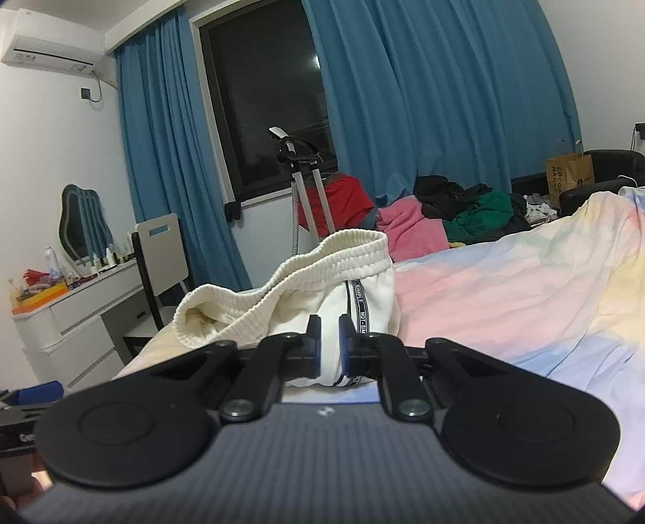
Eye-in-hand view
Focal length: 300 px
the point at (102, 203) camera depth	5.7 feet
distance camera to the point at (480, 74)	4.9 feet
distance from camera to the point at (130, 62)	5.7 feet
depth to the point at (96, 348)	3.6 feet
